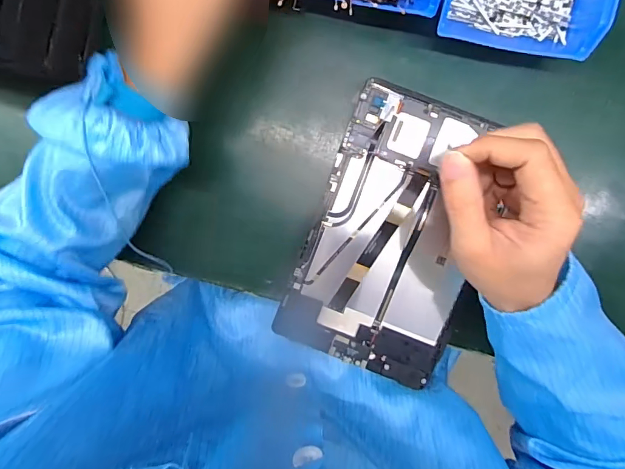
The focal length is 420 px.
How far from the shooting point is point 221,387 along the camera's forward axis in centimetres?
39.1

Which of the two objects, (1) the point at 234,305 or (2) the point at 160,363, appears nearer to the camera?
(2) the point at 160,363

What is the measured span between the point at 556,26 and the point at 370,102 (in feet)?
0.559

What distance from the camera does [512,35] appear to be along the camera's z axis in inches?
14.03

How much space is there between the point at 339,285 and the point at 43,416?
0.769 feet

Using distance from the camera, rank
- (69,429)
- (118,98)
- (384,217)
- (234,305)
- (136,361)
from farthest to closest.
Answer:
(234,305), (384,217), (136,361), (118,98), (69,429)

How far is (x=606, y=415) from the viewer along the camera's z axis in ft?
1.029

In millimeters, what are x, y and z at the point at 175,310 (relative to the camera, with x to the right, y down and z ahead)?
(-134, 74, 413)

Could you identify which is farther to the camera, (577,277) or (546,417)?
(546,417)

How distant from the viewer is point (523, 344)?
299 millimetres

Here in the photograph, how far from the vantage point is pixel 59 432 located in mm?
250

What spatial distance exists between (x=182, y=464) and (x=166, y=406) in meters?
0.070

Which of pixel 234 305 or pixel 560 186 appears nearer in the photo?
pixel 560 186

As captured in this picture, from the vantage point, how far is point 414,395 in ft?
1.259

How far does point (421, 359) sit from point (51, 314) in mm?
303

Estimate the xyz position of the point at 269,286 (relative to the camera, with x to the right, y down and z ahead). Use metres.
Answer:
(-0.042, 0.052, 0.420)

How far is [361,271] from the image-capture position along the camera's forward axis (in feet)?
1.245

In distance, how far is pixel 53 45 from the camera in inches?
13.32

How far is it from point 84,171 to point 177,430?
202 millimetres

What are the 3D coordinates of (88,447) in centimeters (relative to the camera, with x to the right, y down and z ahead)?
(-13.7, 13.1, 26.2)

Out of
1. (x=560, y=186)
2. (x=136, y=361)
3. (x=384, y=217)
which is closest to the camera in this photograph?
(x=560, y=186)

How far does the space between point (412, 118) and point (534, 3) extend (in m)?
0.143

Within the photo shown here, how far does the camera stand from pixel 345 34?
1.234 ft
